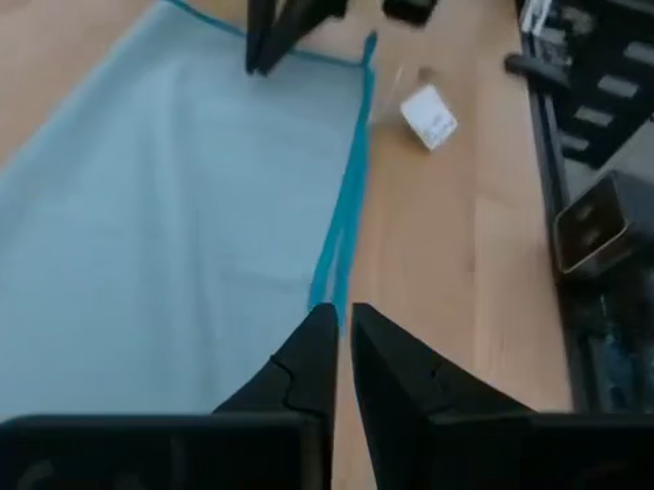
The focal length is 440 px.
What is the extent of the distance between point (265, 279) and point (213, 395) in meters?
0.057

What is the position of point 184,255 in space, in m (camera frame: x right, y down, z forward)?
(-0.066, 0.005, 0.200)

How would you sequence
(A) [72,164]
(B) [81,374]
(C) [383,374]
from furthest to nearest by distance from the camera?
1. (A) [72,164]
2. (B) [81,374]
3. (C) [383,374]

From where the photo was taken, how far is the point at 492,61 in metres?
0.394

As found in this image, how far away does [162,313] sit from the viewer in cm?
17.9

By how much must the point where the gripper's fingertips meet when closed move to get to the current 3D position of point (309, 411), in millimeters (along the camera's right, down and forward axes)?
(-7, 2, -52)

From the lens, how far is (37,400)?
14.8 centimetres

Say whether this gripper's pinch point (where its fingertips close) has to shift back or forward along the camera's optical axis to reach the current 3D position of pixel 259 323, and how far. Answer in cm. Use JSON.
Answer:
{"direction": "forward", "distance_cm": 7.7}

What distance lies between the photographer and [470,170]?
0.945 feet

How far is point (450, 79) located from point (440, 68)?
0.015 metres

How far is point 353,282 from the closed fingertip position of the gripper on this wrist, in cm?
10.2

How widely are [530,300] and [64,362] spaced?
215 mm

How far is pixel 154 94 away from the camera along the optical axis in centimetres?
26.6

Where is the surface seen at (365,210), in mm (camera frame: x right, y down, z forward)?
(21, -19, 244)

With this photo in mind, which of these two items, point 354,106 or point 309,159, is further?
point 354,106

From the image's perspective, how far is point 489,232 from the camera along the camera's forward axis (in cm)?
25.5

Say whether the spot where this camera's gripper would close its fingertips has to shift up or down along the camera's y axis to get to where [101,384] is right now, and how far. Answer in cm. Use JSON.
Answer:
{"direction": "down", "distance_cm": 3.1}

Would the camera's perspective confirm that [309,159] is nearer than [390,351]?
No

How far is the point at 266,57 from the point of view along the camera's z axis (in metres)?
0.266

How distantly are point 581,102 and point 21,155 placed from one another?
1.823ft

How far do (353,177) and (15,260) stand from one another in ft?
0.570

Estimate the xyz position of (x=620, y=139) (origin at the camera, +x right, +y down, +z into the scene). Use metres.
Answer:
(0.356, -0.128, 0.550)

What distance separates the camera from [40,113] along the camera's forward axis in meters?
0.235

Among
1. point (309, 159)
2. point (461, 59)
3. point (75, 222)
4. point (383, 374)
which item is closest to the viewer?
point (383, 374)

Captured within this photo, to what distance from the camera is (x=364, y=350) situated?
89 millimetres

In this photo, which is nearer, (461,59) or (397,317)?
(397,317)

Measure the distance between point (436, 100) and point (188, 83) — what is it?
16.4 centimetres
